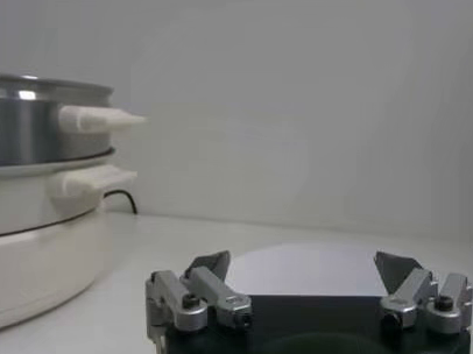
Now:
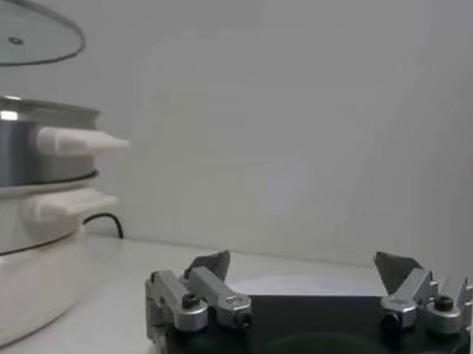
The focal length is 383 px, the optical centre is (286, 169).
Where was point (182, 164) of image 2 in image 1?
[190, 139]
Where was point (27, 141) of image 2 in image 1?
[48, 120]
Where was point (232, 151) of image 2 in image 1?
[239, 125]
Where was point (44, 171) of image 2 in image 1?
[65, 149]
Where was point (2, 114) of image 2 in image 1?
[21, 94]
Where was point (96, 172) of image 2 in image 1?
[112, 149]
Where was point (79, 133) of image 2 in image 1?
[98, 111]
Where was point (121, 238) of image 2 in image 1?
[135, 213]
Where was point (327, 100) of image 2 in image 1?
[333, 71]
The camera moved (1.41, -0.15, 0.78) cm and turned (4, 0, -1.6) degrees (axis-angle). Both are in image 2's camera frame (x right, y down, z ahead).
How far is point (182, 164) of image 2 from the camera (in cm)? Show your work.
Match in image 1: (190, 139)
Lens distortion: small
With the camera's turn undone = (190, 139) rotated by (-4, 0, 1.6) degrees = (191, 163)
Parallax in x = 191 - 182 = 9 px, too small to triangulate
Estimated depth: about 68.3 cm
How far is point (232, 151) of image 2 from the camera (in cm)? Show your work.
Match in image 1: (239, 125)
Lens distortion: small
With the camera's turn undone = (239, 125) rotated by (-4, 0, 1.6) degrees = (240, 151)
Parallax in x = 240 - 232 = 8 px, too small to triangulate
Estimated depth: about 67.5 cm
